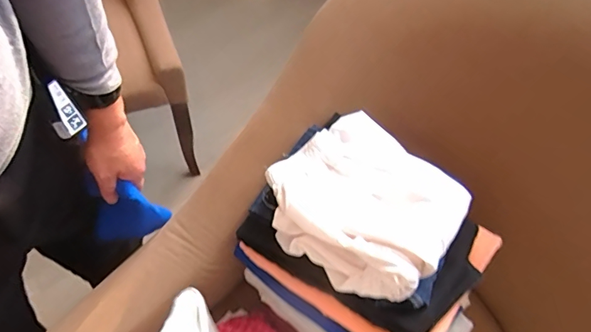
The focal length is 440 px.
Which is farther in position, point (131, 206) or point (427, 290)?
point (131, 206)

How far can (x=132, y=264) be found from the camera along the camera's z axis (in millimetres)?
663

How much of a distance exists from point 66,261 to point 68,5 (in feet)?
1.827

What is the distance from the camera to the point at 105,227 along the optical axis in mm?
671

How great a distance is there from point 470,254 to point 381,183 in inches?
6.36

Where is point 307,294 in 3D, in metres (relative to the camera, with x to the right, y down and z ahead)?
(0.015, 0.164, 0.560)

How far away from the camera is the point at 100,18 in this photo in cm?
48.0

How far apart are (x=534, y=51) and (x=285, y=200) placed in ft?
1.338

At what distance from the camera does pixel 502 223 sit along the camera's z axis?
25.90 inches

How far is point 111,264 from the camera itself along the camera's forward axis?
38.36 inches

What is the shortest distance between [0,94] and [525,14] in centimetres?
62.6

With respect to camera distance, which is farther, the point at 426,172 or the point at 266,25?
the point at 266,25

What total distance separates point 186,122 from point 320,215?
0.789m

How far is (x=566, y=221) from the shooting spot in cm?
61.5

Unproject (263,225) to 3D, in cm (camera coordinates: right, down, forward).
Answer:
(-4.1, 7.8, 57.2)

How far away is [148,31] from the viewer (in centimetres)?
107.9

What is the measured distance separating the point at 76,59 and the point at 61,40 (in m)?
0.026

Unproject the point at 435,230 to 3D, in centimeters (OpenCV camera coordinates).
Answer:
(15.8, 7.3, 49.7)

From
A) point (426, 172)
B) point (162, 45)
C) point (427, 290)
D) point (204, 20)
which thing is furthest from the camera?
point (204, 20)

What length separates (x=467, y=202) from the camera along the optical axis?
1.802 ft

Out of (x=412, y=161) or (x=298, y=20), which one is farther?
(x=298, y=20)

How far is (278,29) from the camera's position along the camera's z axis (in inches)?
72.22

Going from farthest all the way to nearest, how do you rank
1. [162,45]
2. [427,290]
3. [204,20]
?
[204,20] > [162,45] > [427,290]
